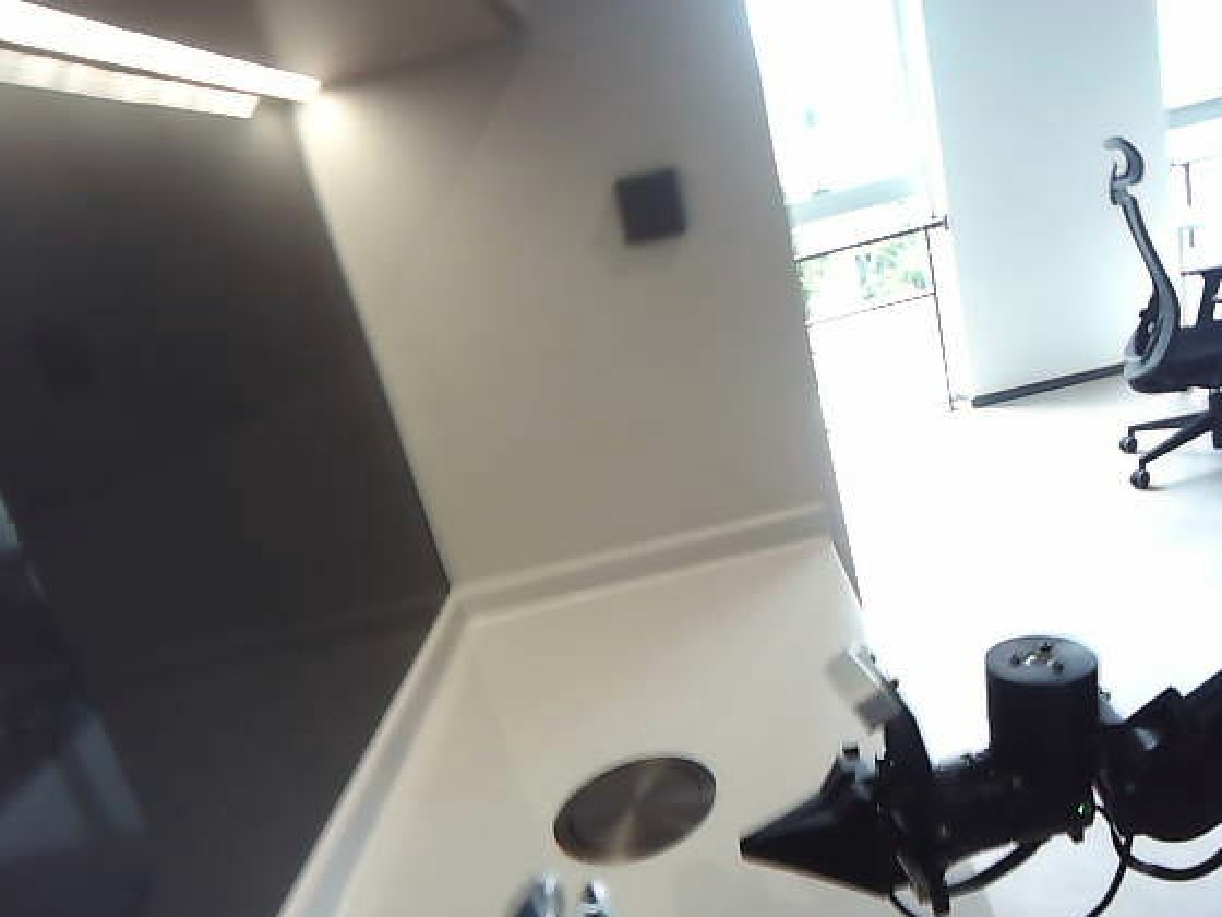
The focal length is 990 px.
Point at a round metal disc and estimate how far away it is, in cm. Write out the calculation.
Position in the image: (633, 806)
Edge pixels: (556, 837), (715, 783)
Size in pixels = √((715 - 556)² + (837 - 783)²) = 168 px
Actual size ≈ 16.5 cm
Distance = focal length · actual size / size in pixels = 990 · 16.5 / 168 = 97.2 cm
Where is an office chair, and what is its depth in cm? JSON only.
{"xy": [1214, 328], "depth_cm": 303.2}
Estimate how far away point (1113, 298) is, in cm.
411.1
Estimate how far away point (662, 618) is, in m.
1.367
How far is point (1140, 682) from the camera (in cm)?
217.9
